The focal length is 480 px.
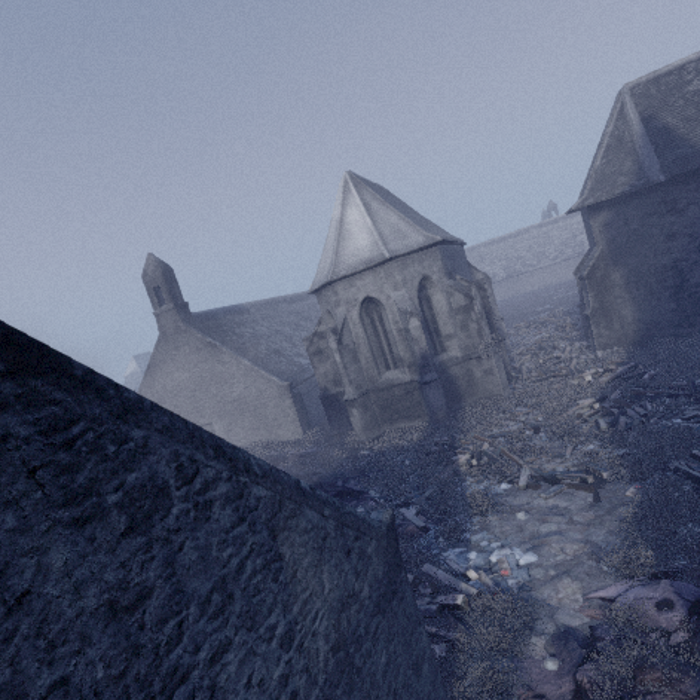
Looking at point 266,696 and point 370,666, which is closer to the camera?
point 266,696

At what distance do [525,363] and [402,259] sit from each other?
31.1ft

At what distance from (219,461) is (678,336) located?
2473cm

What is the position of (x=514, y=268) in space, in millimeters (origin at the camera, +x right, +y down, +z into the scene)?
(23660, -11551, 73466)

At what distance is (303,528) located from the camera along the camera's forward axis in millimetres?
4673

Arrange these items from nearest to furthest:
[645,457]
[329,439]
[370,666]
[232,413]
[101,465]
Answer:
[101,465] → [370,666] → [645,457] → [329,439] → [232,413]

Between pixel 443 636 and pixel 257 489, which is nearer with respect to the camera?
pixel 257 489

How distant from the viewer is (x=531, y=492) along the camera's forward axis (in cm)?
1292

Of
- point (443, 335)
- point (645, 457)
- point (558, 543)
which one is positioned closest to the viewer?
point (558, 543)

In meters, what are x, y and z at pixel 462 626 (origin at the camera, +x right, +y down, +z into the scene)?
(1.90, 4.72, 7.95)

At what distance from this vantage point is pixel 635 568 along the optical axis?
28.2ft

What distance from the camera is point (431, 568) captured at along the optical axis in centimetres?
989

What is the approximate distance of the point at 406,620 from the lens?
6217 millimetres

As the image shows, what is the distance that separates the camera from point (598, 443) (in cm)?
1479

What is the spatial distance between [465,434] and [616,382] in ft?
20.8

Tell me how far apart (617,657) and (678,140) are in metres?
22.2

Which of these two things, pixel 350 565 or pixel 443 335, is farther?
pixel 443 335

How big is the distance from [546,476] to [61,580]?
1304 centimetres

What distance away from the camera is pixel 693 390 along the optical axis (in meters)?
15.9

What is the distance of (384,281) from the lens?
21.0 meters

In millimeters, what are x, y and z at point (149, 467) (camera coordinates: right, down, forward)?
(-1436, 842, 3211)

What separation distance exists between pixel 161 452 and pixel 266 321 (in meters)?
33.0

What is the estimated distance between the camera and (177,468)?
11.3ft
